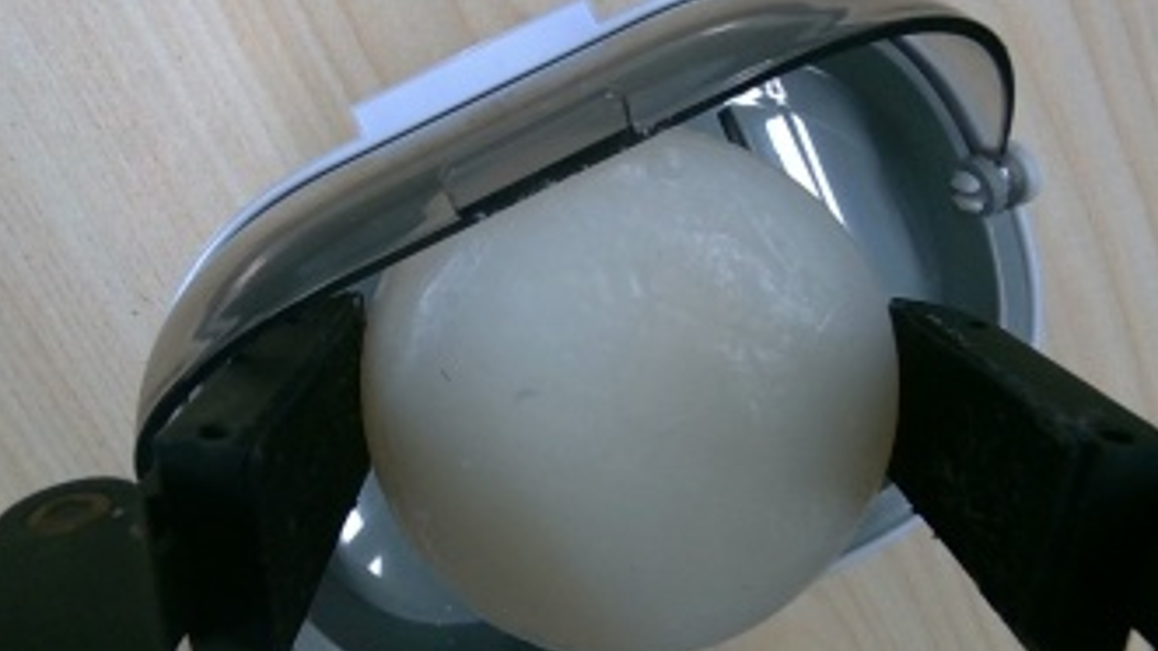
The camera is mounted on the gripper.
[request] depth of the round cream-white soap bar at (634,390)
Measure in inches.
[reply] 3.0 inches
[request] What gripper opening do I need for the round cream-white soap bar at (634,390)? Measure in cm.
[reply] 5.7 centimeters
